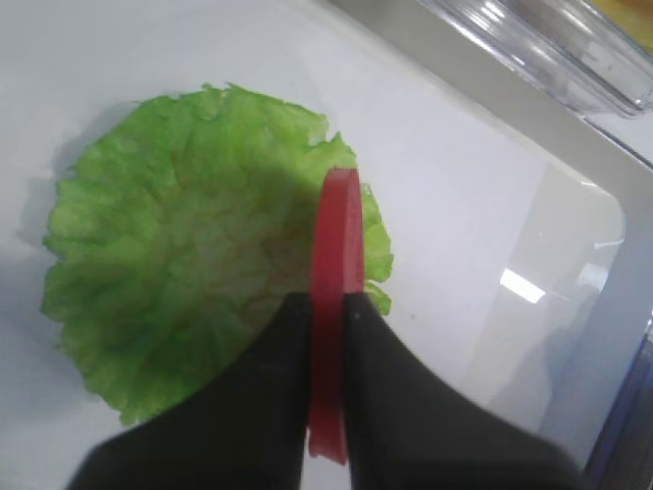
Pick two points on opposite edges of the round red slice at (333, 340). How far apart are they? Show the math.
True size ≈ 7.3 cm
Endpoints: (327, 458), (343, 168)
Size in pixels = √((343 − 327)² + (458 − 168)²) = 290 px
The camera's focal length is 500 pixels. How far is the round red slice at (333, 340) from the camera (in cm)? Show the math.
Depth = focal length × true size / size in pixels = 500 × 7.3 / 290 = 12.6 cm
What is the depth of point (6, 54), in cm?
17.1
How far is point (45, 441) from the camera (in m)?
0.181
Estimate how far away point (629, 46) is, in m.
0.168
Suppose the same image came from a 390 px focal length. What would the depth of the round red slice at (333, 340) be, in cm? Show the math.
Depth = focal length × true size / size in pixels = 390 × 7.3 / 290 = 9.8 cm
